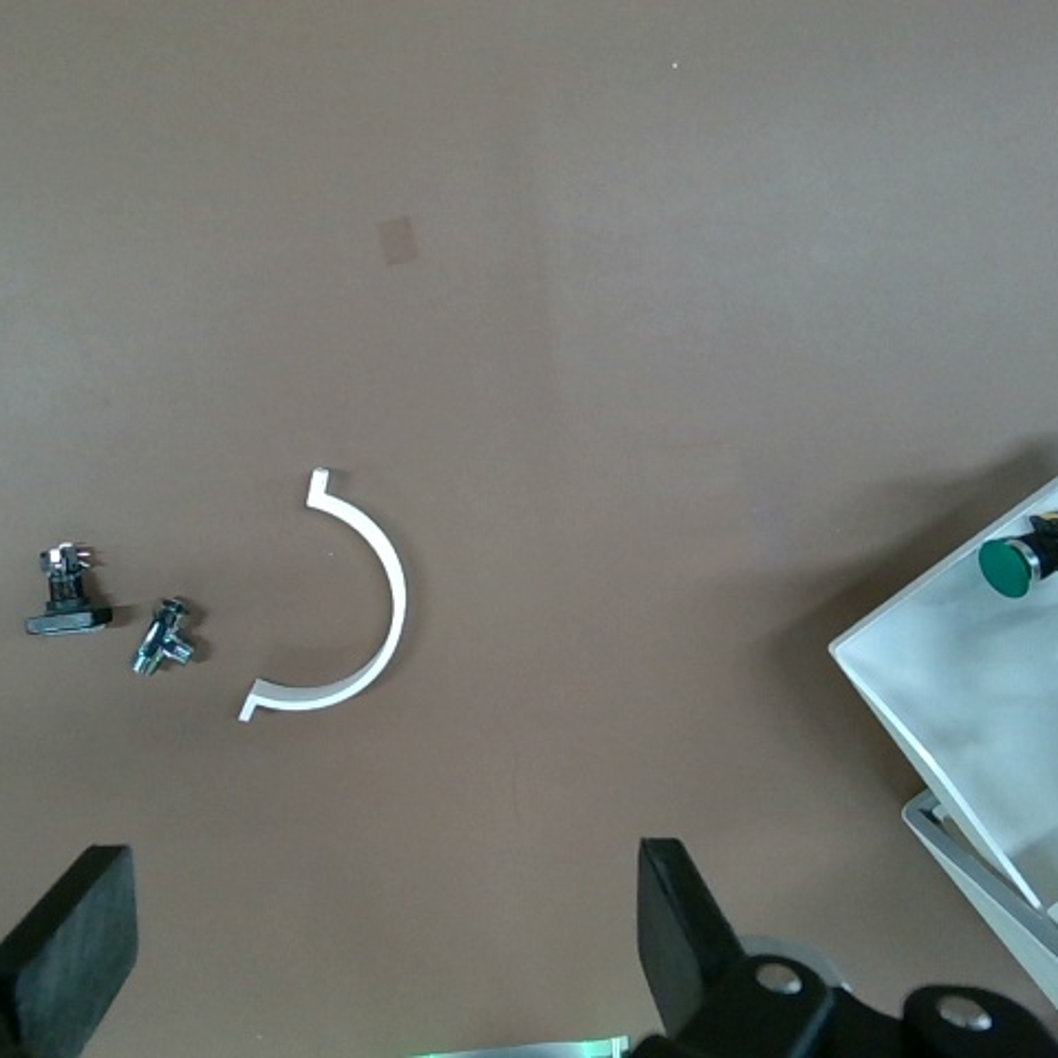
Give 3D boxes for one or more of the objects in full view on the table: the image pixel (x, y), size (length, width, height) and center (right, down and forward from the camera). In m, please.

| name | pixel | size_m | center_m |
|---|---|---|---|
| white curved plastic part | [267, 695] | [0.192, 0.095, 0.017] | [-0.139, 0.063, 0.614] |

